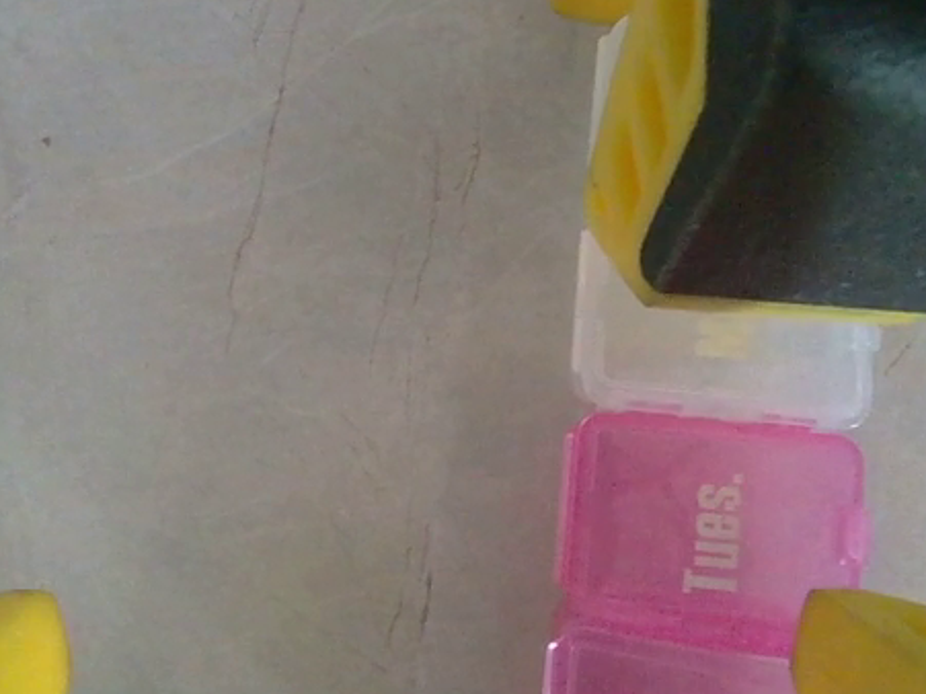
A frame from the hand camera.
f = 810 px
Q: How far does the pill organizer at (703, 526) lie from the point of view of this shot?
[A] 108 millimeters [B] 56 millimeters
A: [A]
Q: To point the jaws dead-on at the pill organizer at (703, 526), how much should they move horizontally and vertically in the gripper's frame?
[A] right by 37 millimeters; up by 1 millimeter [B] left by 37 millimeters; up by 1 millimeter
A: [A]
